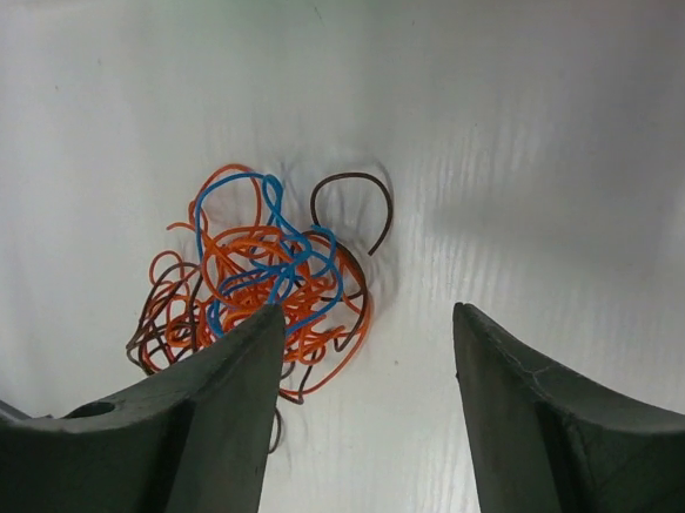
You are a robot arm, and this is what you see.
[request] How far is the point at (286, 238) from me, looking through this camera, in centimetres?
[reply] 21.5 cm
[request] In this image, which is closer: the point at (221, 196) or the point at (616, 194)?
[reply] the point at (616, 194)
[request] Tell me the distance from the viewpoint to the point at (515, 409). Report lengths in centimetres.
[reply] 8.3 cm
[request] Can you tell how far the point at (230, 53) is from the camera, in centimetres?
[reply] 21.3 cm
[request] Tell me the distance from the viewpoint to the point at (327, 216). Report lengths in centimetres.
[reply] 21.2 cm
[request] camera to the point at (429, 317) distance pls
Report lengths in centimetres.
[reply] 19.9 cm
